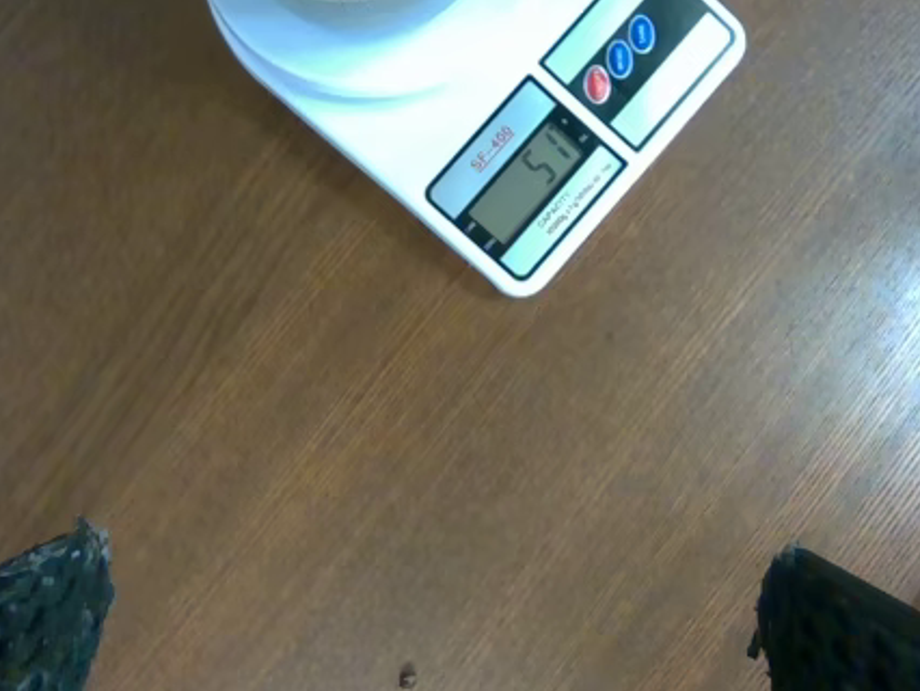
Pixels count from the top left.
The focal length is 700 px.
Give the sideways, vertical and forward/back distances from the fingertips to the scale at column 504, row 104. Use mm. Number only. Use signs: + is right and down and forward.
[24, -30, 230]
